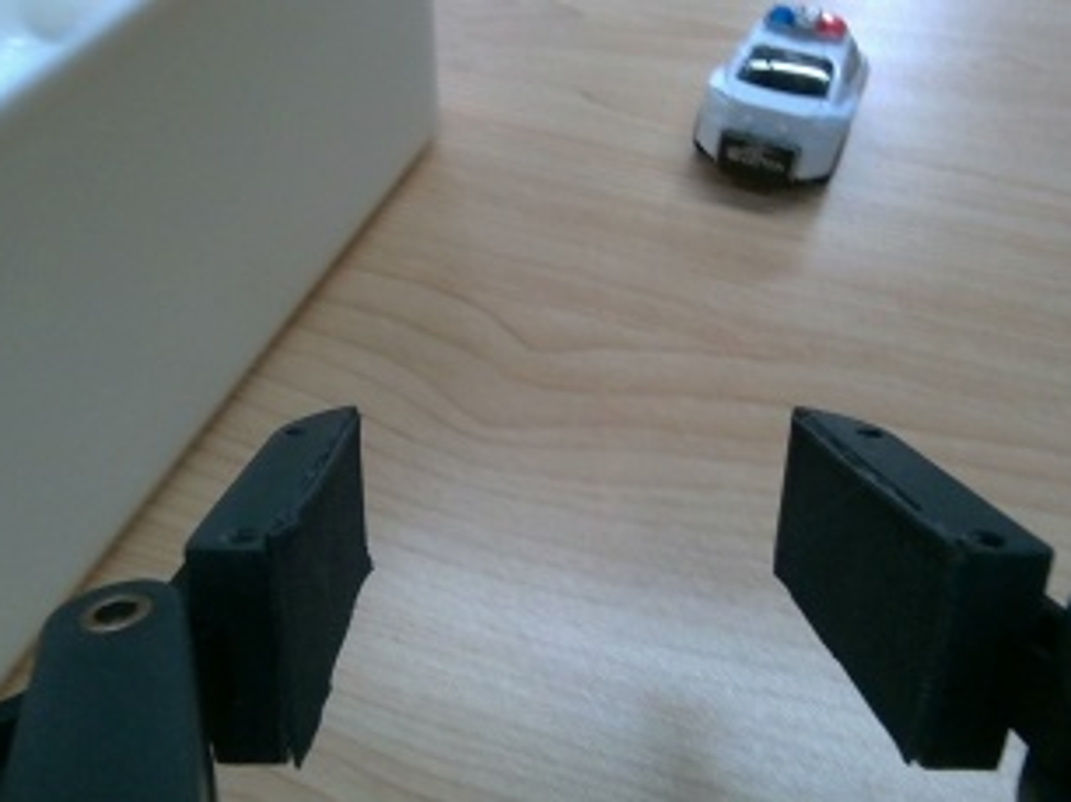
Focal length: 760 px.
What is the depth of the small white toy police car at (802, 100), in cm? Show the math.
Physical span ≈ 3.9 cm
Endpoints: (715, 71), (852, 117)
Apparent span = √((852 - 715)² + (117 - 71)²) = 145 px
Distance from the camera = focal length · physical span / apparent span = 760 · 3.9 / 145 = 20.4 cm
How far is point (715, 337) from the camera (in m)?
0.19
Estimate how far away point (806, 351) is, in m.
0.19
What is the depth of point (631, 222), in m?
0.21
